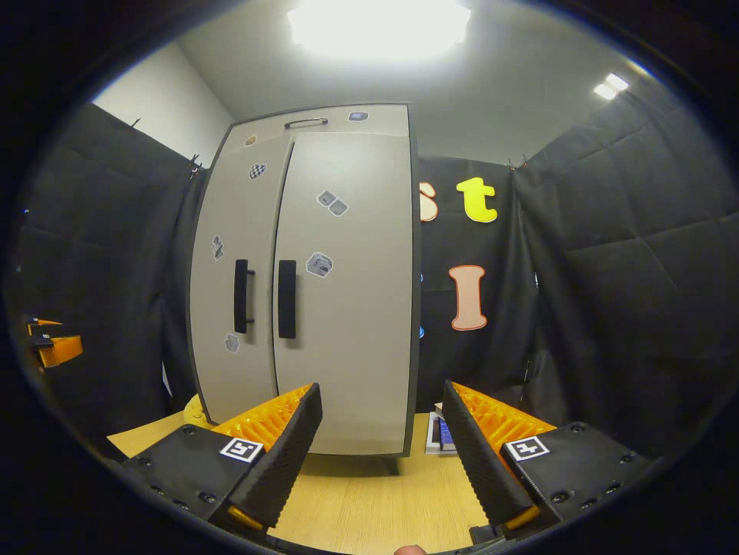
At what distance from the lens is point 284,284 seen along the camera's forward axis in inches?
15.95

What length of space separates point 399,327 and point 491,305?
0.78 m

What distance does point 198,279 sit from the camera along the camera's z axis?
45.1 centimetres

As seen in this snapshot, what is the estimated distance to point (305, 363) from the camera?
1.340ft

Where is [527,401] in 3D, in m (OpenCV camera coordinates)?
(0.730, 0.653, 0.835)

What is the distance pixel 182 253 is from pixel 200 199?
0.65 m

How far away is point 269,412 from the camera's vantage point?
0.10 m

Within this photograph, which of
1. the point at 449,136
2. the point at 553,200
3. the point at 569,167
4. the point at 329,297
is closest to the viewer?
the point at 329,297

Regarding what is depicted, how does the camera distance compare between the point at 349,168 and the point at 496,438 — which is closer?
the point at 496,438

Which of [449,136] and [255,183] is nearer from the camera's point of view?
[255,183]

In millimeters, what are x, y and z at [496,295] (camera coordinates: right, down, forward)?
(579, 92, 1015)

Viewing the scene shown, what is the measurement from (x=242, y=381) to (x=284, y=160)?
1.714ft

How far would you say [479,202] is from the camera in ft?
3.61

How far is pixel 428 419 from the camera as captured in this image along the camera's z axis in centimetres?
74.5

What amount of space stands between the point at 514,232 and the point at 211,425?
1.47 meters

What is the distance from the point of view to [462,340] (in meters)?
1.00

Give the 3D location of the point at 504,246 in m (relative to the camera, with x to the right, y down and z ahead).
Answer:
(0.645, -0.174, 1.049)

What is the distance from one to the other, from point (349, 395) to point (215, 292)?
0.35 m

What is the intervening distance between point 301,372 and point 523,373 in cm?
104.7

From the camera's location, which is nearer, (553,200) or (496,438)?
(496,438)

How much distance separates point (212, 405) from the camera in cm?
42.5

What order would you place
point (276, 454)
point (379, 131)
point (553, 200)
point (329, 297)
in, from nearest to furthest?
point (276, 454) → point (329, 297) → point (379, 131) → point (553, 200)

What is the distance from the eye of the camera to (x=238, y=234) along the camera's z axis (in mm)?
439
